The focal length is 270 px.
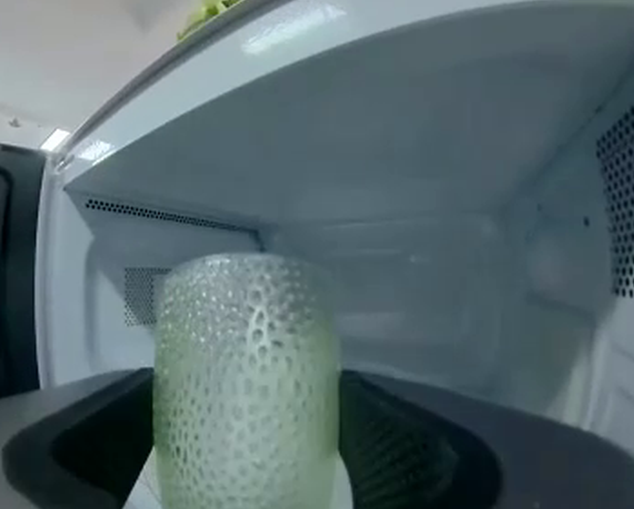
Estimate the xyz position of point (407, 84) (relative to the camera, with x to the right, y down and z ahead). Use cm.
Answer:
(2.8, -4.8, 7.2)

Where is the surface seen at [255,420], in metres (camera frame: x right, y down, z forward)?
(-0.015, 0.046, 0.068)

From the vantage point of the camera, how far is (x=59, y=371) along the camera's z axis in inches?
5.12

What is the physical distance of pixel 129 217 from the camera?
189 mm

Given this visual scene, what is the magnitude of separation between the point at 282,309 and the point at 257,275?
1.3 cm

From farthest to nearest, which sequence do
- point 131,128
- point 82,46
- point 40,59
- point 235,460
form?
point 82,46
point 40,59
point 131,128
point 235,460

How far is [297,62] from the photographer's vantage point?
0.064 metres

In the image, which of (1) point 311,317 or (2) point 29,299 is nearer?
(1) point 311,317

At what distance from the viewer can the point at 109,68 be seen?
6.159ft

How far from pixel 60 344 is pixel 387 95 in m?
0.235

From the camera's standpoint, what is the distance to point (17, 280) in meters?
0.113

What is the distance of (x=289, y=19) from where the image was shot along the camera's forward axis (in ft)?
0.207

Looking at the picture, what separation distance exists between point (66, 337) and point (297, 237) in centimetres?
28.0

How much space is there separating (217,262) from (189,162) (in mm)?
76

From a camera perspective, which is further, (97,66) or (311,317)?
(97,66)

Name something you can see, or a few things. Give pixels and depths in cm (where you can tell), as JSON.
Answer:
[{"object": "cavity wall", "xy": [484, 271]}, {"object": "cup", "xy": [244, 411], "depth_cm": 6.7}]

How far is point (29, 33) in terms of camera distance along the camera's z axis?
1.075 meters

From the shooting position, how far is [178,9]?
2008 mm
